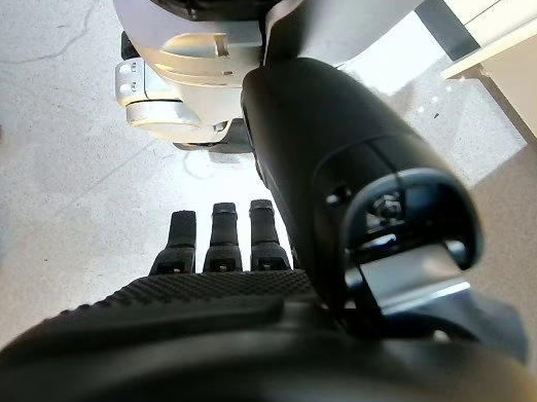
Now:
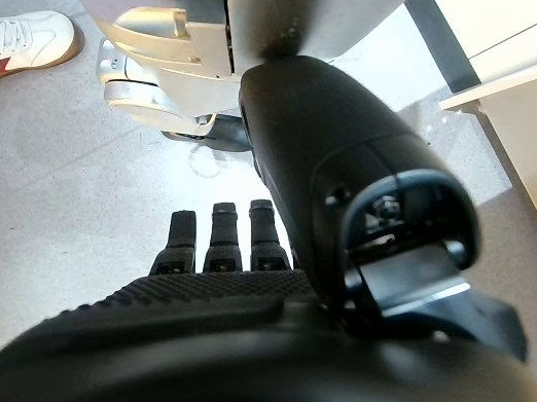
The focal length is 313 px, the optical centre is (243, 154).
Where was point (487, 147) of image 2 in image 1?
[495, 109]
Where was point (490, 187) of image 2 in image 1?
[505, 148]
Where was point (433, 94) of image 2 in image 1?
[433, 65]
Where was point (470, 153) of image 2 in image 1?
[480, 118]
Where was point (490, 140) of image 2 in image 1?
[497, 101]
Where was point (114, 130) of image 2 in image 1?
[128, 149]
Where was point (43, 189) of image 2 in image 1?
[70, 217]
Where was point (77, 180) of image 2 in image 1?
[101, 203]
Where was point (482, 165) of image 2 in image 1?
[494, 127]
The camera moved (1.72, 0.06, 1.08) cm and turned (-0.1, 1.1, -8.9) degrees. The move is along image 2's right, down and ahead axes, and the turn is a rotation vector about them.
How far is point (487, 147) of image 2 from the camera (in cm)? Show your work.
Match in image 1: (495, 109)
Lens distortion: small
With the camera's turn undone = (495, 109) rotated by (0.1, -1.1, 8.9) degrees = (489, 148)
Disparity in x = 489 - 487 = 2 px, too small to triangulate
Depth by eye ~ 76.3 cm
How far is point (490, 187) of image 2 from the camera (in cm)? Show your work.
Match in image 1: (505, 148)
Lens distortion: small
With the camera's turn undone = (505, 148) rotated by (0.1, -1.1, 8.9) degrees = (493, 187)
Disparity in x = 493 - 490 = 3 px, too small to triangulate
Depth by eye ~ 75.4 cm
